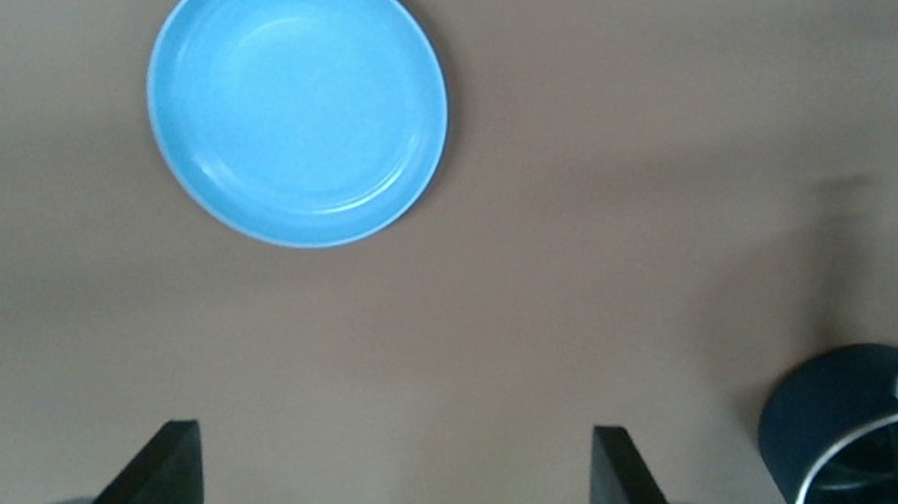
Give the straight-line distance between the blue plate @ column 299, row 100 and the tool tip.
Measured from the fingertips, the blue plate @ column 299, row 100 is 0.330 metres away.
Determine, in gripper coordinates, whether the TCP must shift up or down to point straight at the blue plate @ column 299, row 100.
To aim directly at the blue plate @ column 299, row 100, the end effector must shift, in its own frame, up.
